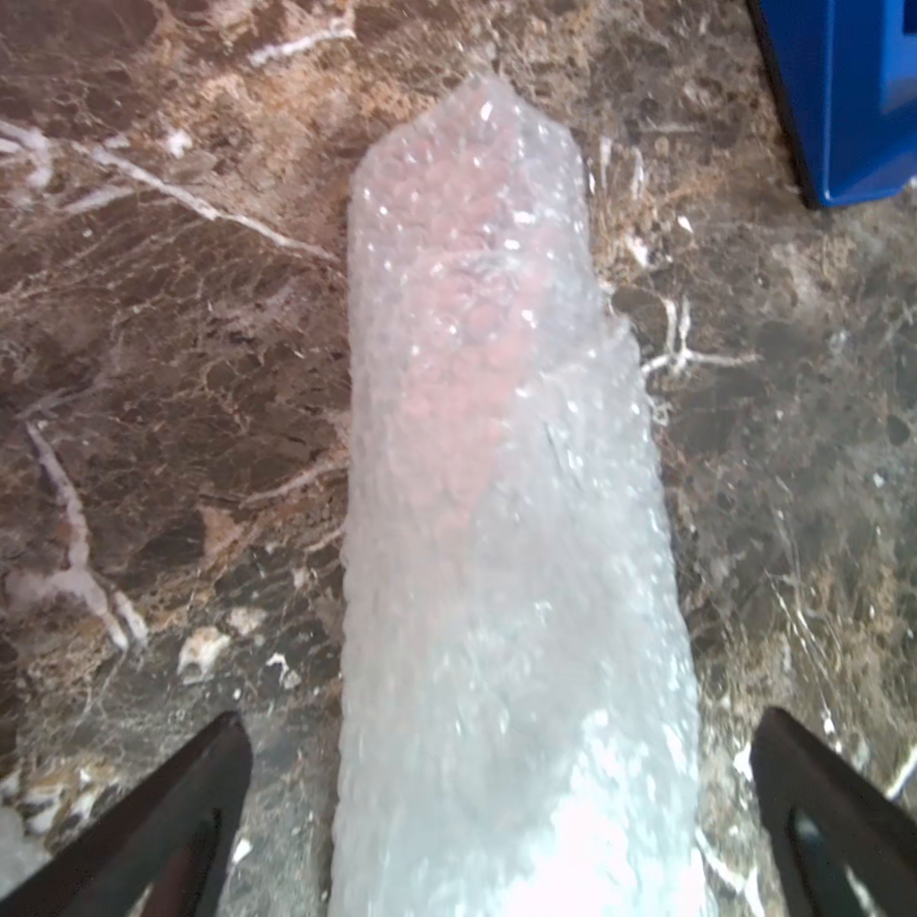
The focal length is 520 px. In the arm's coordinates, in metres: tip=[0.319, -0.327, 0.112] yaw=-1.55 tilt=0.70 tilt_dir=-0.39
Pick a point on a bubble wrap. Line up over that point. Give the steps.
Bubble wrap: pixel (463, 542)
Spot straight below the gripper: (473, 704)
Error right in the image ≈ -0.001 m
Error up in the image ≈ 0.032 m
Image right, in the arm's axes = (cos(yaw), sin(yaw)) = (cos(-1.55), sin(-1.55)) = (0.021, -1.000)
Image up, in the arm's axes = (-sin(yaw), cos(yaw)) = (1.000, 0.021)
Move = error right × image right + error up × image up = -0.001 × (0.021, -1.000) + 0.032 × (1.000, 0.021) = (0.032, 0.002) m
New position = tip + move = (0.319, -0.327) + (0.032, 0.002) = (0.351, -0.325) m
Distance to move = √(0.032² + 0.002²) = 0.032 m
Lined up before the move (within 0.02 m)? 0.032 ≥ 0.02, so no
